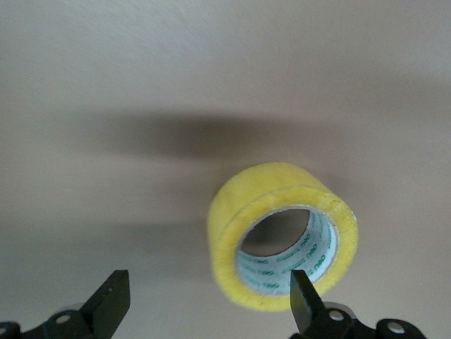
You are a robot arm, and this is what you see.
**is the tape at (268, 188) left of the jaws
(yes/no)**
No.

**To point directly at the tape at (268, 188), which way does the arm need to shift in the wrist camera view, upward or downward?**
up

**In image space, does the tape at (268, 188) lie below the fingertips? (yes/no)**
No.

